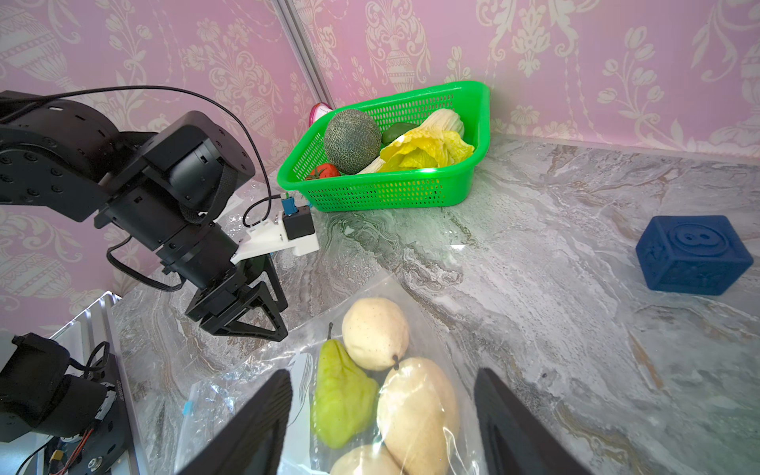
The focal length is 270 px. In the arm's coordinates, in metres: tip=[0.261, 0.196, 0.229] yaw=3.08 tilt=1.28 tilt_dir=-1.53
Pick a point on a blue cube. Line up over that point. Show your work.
Blue cube: pixel (692, 253)
Spot straight below the gripper: (448, 464)
Error right in the picture ≈ 0.249 m
Error up in the picture ≈ 0.137 m
Picture right, in the arm's axes = (cos(yaw), sin(yaw)) = (cos(3.08), sin(3.08)) = (-0.998, 0.062)
Picture up, in the arm's axes = (-sin(yaw), cos(yaw)) = (-0.062, -0.998)
Move = error right × picture right + error up × picture up = 0.249 × (-0.998, 0.062) + 0.137 × (-0.062, -0.998) = (-0.257, -0.121) m
Goal = tip + move = (0.261, 0.196) + (-0.257, -0.121) = (0.004, 0.075) m
Distance to move = √((-0.257)² + (-0.121)²) = 0.284 m
Lined up before moving (within 0.02 m)? 0.284 ≥ 0.02, so no
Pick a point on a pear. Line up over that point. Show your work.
Pear: pixel (346, 391)
Spot straight below the gripper: (448, 464)
Error right in the picture ≈ -0.083 m
Error up in the picture ≈ 0.050 m
Picture right, in the arm's axes = (cos(yaw), sin(yaw)) = (cos(3.08), sin(3.08)) = (-0.998, 0.062)
Picture up, in the arm's axes = (-sin(yaw), cos(yaw)) = (-0.062, -0.998)
Move = error right × picture right + error up × picture up = -0.083 × (-0.998, 0.062) + 0.050 × (-0.062, -0.998) = (0.080, -0.055) m
Goal = tip + move = (0.261, 0.196) + (0.080, -0.055) = (0.341, 0.141) m
Distance to move = √(0.080² + (-0.055)²) = 0.097 m
Lined up before moving (within 0.02 m)? 0.097 ≥ 0.02, so no
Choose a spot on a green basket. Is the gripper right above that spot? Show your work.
Green basket: pixel (428, 187)
Spot straight below the gripper: (448, 464)
Error right in the picture ≈ 0.025 m, after correcting for the viewing angle (in raw pixels, the point is left of the landing spot)
Error up in the picture ≈ 0.309 m
Picture right, in the arm's axes = (cos(yaw), sin(yaw)) = (cos(3.08), sin(3.08)) = (-0.998, 0.062)
Picture up, in the arm's axes = (-sin(yaw), cos(yaw)) = (-0.062, -0.998)
Move = error right × picture right + error up × picture up = 0.025 × (-0.998, 0.062) + 0.309 × (-0.062, -0.998) = (-0.044, -0.307) m
Goal = tip + move = (0.261, 0.196) + (-0.044, -0.307) = (0.217, -0.111) m
Distance to move = √((-0.044)² + (-0.307)²) = 0.310 m
Lined up (within 0.02 m)? 0.310 ≥ 0.02, so no
